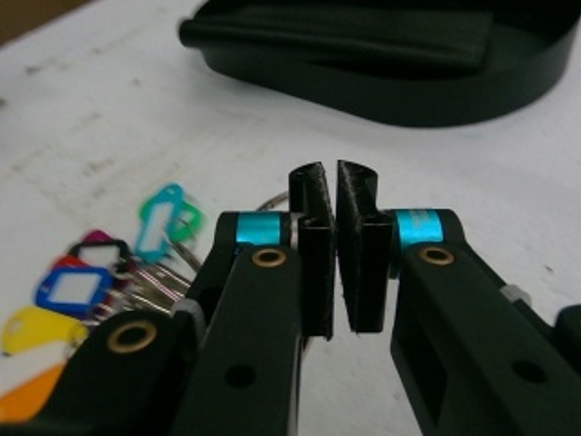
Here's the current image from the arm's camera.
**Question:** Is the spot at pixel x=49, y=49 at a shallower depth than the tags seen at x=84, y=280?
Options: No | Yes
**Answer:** No

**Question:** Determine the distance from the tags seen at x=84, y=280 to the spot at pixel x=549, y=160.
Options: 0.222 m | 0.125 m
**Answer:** 0.222 m

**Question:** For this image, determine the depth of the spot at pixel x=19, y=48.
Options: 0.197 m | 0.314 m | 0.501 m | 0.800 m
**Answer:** 0.501 m

